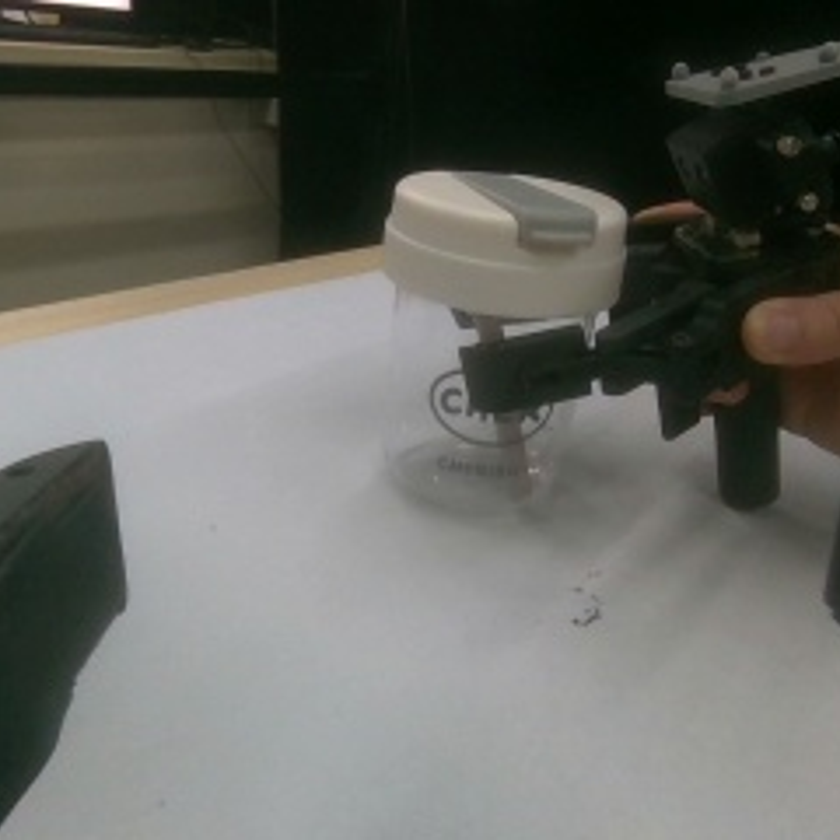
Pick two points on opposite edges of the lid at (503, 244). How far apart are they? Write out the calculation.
Actual span ≈ 7.6 cm
Opposite edges: (385, 230), (621, 259)
Span in pixels = √((621 - 385)² + (259 - 230)²) = 238 px
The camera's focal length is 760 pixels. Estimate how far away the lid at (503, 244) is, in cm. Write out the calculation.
Depth = focal length × actual span / span in pixels = 760 × 7.6 / 238 = 24.3 cm
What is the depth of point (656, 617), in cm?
24.8
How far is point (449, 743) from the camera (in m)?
0.198
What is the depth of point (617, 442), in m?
0.356
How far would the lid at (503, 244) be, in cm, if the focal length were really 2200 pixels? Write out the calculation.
Depth = focal length × actual span / span in pixels = 2200 × 7.6 / 238 = 70.3 cm
